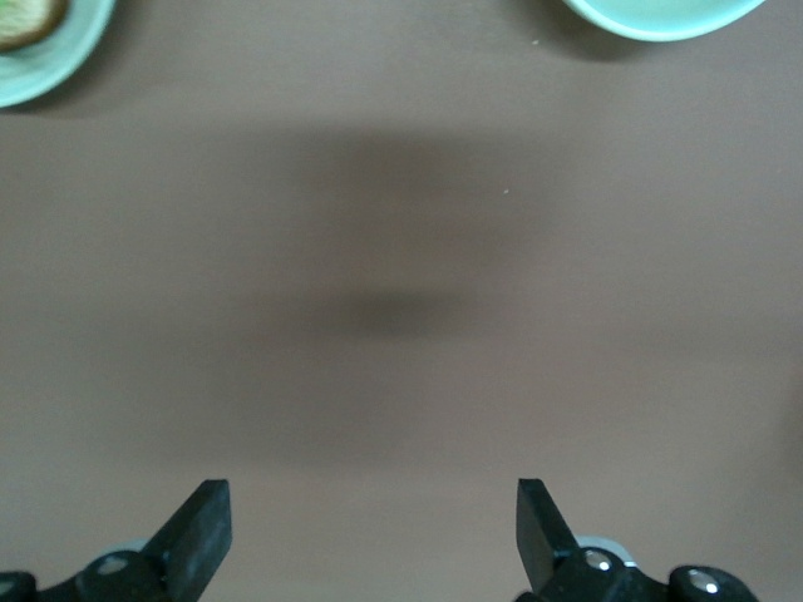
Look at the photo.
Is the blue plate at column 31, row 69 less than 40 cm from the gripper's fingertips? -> yes
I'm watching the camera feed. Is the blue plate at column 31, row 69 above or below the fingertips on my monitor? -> above
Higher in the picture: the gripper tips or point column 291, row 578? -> the gripper tips
